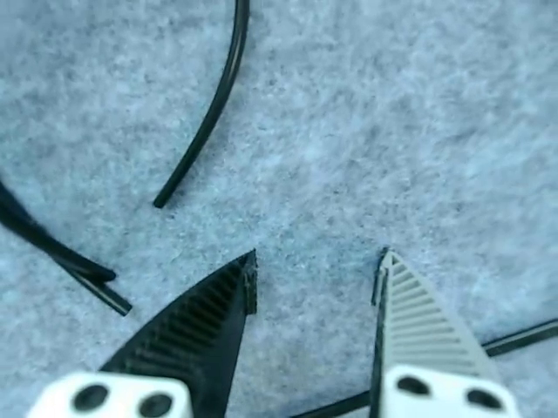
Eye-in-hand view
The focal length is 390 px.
**Question:** What's the camera depth reading for pixel 30,319 in centimeters? Round it.
**Answer:** 13

**Question:** the depth at pixel 369,14 in centimeters? Round it.
**Answer:** 9

**Question:** Using depth, how far is pixel 271,228 from pixel 369,14 in centimeters? Round it.
**Answer:** 6

**Question:** depth of pixel 271,228
Give it in centimeters. Round it.
**Answer:** 11

**Question:** how much further back is pixel 28,324 compared to pixel 206,325
Give it in centimeters. Round it.
**Answer:** 4

**Question:** Say the depth of pixel 448,62. Give it in centimeters. Round it.
**Answer:** 10

**Question:** What's the camera's distance to pixel 146,29 in centimeters? Round it.
**Answer:** 10

**Question:** Distance from pixel 206,325 to pixel 448,62 in centimeters? Round it.
**Answer:** 9

